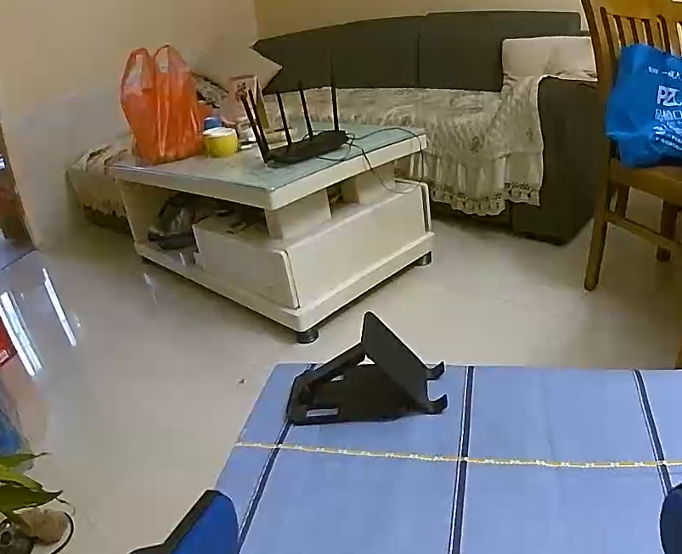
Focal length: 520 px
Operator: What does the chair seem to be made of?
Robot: The chair seems to be made of wood.
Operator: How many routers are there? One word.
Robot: One
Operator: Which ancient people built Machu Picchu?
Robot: The Inca
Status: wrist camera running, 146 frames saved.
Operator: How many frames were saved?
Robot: The camera has saved 146 frames.
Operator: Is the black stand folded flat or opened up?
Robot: The black stand is opened up.
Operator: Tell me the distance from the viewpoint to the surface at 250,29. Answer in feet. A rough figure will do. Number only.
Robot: 11
